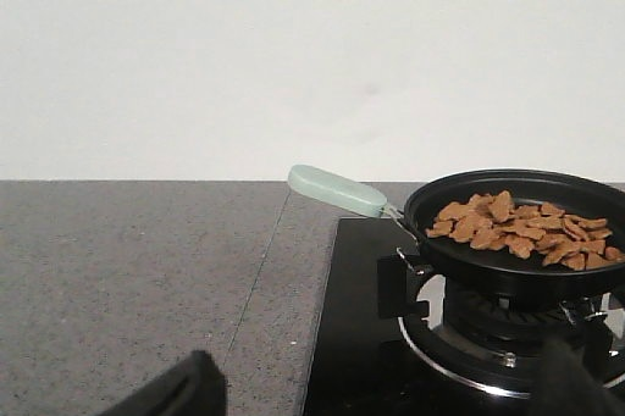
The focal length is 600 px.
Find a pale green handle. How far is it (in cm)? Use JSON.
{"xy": [310, 182], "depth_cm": 37.2}
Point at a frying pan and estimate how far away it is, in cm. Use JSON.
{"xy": [494, 273], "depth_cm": 33.9}
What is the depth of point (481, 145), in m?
0.67
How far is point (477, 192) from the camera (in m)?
0.47
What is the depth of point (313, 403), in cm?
37.1
